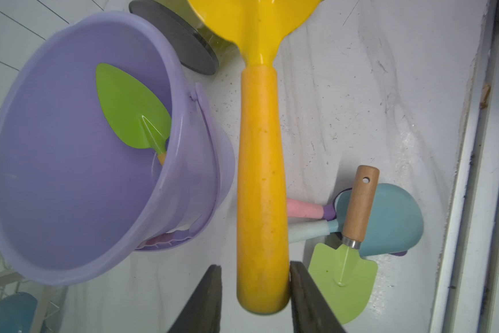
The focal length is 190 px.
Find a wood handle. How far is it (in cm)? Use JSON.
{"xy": [366, 181], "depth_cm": 21.8}
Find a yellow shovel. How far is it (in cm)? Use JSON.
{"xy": [251, 16], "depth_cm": 10.3}
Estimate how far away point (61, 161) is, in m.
0.199
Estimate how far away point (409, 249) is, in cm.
23.0
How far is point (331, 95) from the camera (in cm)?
27.8
